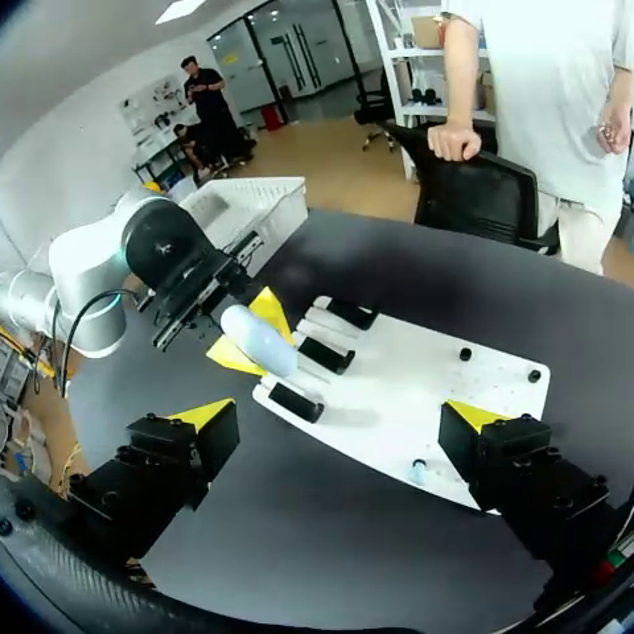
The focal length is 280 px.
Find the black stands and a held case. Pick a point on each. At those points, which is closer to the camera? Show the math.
Black stands: pixel (325, 354), depth ≈ 28.8 cm
Held case: pixel (256, 341), depth ≈ 15.0 cm
Compare the depths: 15.0 < 28.8
Closer to the camera: held case
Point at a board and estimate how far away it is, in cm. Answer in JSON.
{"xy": [403, 396], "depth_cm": 26.4}
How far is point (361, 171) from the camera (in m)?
2.166
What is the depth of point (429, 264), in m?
0.368
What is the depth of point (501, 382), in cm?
24.5
